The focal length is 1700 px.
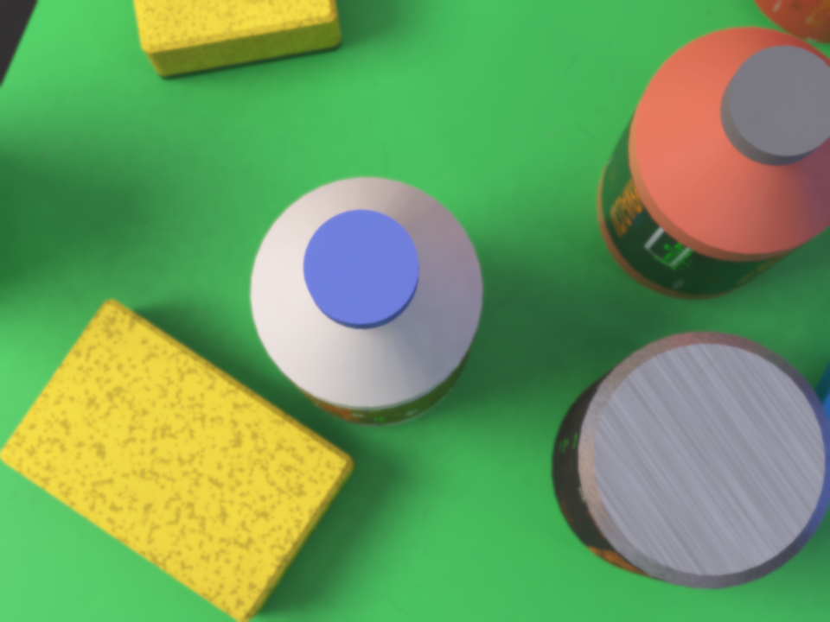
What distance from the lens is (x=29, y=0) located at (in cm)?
61.6

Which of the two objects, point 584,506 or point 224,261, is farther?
point 224,261

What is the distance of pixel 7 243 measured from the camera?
1.985 ft

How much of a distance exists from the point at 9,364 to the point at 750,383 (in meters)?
0.264

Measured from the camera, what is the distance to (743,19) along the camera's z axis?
61.4cm

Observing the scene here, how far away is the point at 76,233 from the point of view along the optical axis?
1.986ft

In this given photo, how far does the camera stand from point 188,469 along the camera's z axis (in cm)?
56.2

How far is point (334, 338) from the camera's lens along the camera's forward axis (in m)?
0.464

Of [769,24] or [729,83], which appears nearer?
[729,83]

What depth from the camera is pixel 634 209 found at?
1.733 ft

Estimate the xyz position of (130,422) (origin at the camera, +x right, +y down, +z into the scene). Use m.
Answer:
(-0.094, 0.037, 0.563)

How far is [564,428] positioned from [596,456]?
0.077 metres

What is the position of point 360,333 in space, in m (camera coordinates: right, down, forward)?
(-0.015, 0.006, 0.459)

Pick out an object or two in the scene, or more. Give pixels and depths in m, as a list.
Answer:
- bottle (721,164): 0.474 m

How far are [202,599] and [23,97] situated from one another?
0.190m

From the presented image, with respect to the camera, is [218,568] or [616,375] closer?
[616,375]

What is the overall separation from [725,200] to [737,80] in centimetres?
4.2

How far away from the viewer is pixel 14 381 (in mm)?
599
